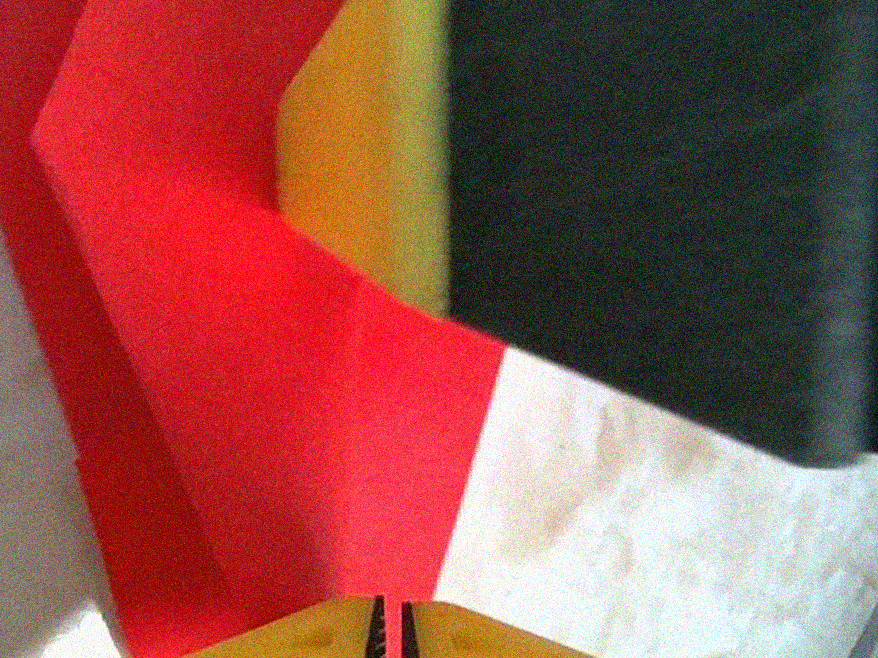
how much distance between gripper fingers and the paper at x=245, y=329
around 1.9 inches

